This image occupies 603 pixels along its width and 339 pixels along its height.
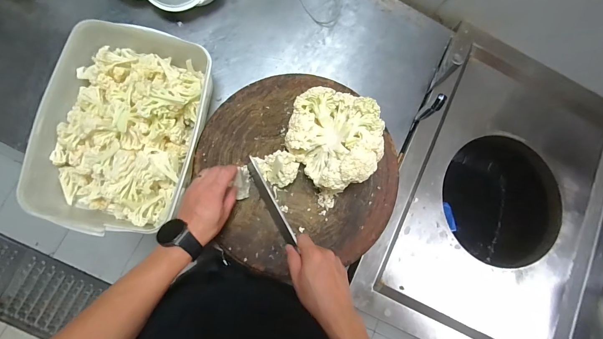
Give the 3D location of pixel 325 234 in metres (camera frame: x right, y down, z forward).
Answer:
(0.049, 0.132, 0.572)

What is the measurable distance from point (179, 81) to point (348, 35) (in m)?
0.44

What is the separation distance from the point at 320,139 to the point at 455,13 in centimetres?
59.7

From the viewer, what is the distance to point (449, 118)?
754 mm

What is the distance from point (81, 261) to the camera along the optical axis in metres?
1.28

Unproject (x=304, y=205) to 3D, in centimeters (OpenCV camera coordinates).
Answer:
(0.6, 7.3, 57.4)

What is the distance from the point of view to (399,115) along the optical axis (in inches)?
28.75

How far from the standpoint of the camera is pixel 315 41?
28.68 inches

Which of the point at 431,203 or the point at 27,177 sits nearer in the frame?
the point at 27,177

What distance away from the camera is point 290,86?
23.97 inches

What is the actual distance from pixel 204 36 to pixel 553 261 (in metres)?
1.06

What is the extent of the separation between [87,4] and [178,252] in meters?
0.66

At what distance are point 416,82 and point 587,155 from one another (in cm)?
54.4

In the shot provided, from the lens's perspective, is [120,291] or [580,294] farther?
[580,294]

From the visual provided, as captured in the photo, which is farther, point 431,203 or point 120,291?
point 431,203

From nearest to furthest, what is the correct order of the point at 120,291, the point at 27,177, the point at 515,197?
1. the point at 120,291
2. the point at 27,177
3. the point at 515,197

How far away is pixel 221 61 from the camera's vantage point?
2.271ft

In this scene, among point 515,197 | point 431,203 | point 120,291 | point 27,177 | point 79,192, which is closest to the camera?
point 120,291

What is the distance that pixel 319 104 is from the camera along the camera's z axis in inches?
20.18

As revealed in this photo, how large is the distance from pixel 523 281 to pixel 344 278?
61.0 centimetres

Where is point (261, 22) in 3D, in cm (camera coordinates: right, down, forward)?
(-10.4, -38.1, 73.1)

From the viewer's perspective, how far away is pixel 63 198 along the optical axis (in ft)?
1.89

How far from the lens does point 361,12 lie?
753 mm
